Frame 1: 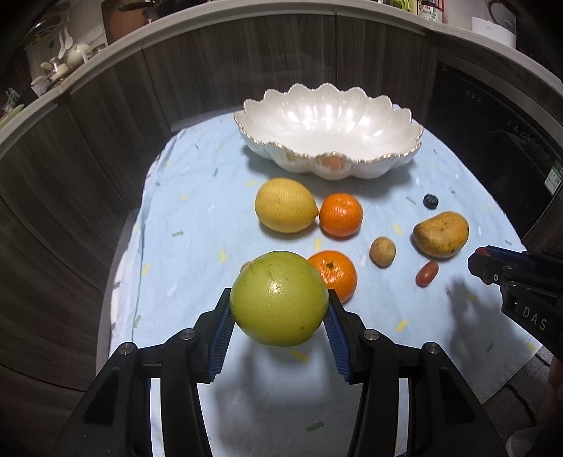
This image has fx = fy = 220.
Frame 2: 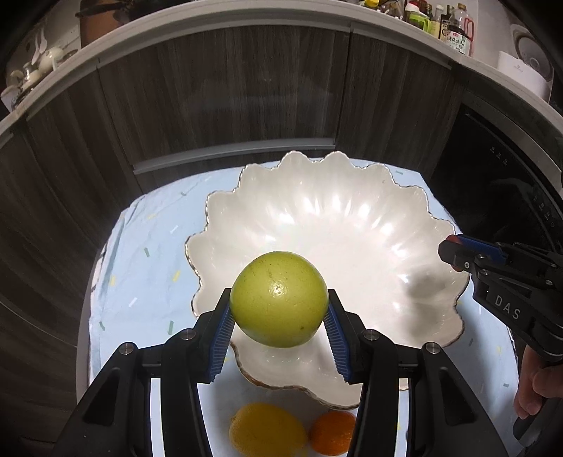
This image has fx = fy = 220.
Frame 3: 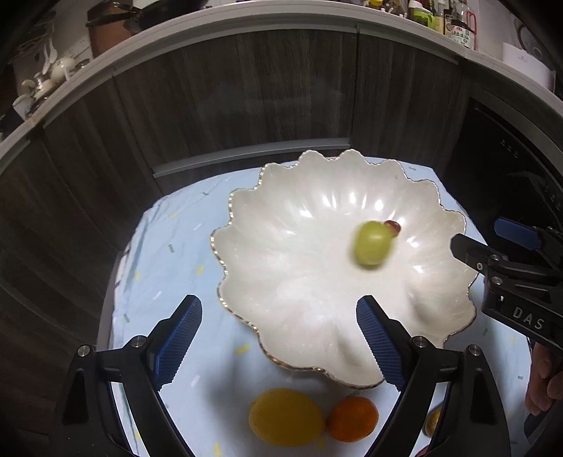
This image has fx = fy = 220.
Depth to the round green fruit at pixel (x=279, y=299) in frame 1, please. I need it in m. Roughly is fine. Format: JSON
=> {"estimate_m": 0.08}
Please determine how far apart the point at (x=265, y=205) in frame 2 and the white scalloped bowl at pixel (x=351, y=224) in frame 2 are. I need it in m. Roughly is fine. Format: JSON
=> {"estimate_m": 0.12}
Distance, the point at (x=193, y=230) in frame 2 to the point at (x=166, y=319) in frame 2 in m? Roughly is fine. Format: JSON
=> {"estimate_m": 0.12}
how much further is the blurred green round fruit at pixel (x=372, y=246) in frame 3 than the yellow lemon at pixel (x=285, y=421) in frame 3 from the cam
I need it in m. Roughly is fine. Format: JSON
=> {"estimate_m": 0.11}
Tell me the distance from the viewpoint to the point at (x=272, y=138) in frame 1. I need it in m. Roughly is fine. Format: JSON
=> {"estimate_m": 0.33}
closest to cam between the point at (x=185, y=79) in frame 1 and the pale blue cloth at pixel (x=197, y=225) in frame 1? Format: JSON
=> {"estimate": "pale blue cloth at pixel (x=197, y=225) in frame 1"}
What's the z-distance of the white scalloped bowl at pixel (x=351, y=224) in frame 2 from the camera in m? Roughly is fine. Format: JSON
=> {"estimate_m": 0.28}
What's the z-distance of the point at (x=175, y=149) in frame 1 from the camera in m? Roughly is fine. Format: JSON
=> {"estimate_m": 0.36}
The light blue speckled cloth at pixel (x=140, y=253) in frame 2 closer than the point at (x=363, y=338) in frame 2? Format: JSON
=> {"estimate": false}
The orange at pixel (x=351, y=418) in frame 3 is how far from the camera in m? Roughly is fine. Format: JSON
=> {"estimate_m": 0.12}
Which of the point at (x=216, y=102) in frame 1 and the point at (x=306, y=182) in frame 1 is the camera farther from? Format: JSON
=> {"estimate": "point at (x=216, y=102) in frame 1"}
